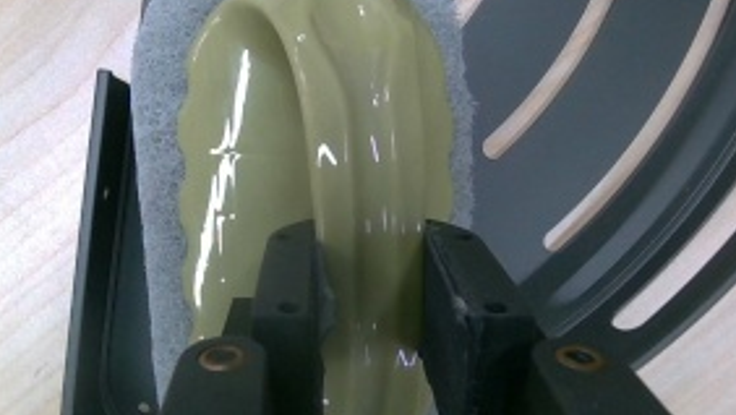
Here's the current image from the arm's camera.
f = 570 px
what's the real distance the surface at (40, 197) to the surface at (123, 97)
0.047 meters

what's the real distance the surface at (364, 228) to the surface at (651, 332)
0.126 meters

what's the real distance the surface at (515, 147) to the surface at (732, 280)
0.075 meters

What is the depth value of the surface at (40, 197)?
0.171 meters

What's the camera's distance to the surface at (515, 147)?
0.200 meters

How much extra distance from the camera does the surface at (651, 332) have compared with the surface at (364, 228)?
0.083 meters

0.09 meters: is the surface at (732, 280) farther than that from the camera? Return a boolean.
true

